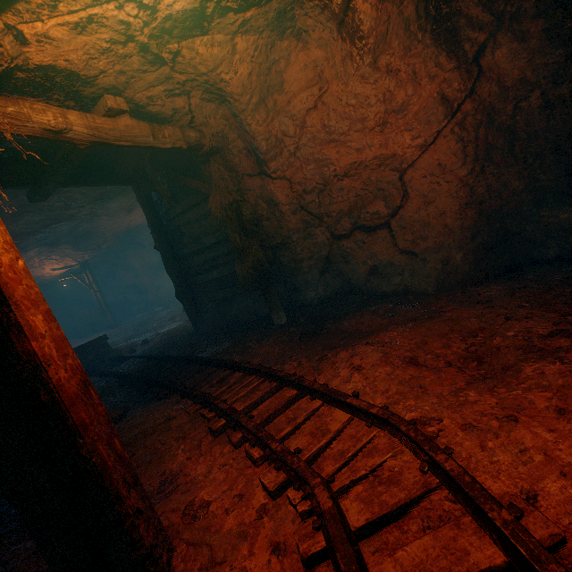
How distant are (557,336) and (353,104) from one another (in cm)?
408

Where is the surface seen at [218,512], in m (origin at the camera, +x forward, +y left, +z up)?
(2.03, 0.48, -1.61)

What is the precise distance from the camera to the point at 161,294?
2230 centimetres

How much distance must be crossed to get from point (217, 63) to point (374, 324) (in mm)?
4542

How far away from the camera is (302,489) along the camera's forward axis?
6.20 feet

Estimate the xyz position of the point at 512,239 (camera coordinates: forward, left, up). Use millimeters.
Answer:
(4312, -3416, 694)

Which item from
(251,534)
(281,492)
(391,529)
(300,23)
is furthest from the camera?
(300,23)

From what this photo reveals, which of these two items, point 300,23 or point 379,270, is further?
point 379,270

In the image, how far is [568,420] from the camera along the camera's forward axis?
5.37 ft

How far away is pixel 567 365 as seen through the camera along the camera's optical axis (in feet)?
6.65

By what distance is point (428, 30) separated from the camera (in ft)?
13.1

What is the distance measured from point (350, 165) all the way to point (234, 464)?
4.68m

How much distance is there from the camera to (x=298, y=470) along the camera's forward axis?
76.9 inches

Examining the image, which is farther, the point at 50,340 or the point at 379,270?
the point at 379,270

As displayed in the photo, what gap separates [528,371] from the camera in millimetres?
2150

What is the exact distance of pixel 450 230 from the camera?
4.41m

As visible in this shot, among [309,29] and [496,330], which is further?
[309,29]

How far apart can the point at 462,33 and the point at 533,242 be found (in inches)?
122

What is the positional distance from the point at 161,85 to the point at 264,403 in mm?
4878

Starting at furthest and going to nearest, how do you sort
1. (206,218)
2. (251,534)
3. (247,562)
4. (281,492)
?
(206,218) → (281,492) → (251,534) → (247,562)

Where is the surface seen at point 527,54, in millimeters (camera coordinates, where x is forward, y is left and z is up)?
(3721, -3145, 3017)

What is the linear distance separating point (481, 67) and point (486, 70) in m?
0.08

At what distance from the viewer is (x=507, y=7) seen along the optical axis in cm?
368
